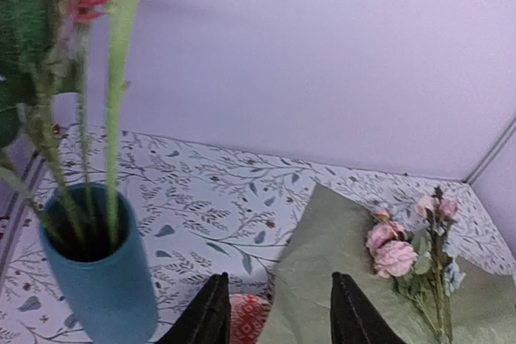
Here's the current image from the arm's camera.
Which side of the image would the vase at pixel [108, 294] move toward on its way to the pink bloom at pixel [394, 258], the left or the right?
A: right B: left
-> A
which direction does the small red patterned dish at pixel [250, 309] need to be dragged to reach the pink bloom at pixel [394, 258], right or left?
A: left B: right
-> B
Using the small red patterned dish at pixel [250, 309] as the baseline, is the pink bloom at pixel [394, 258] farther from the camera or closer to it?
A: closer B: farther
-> B
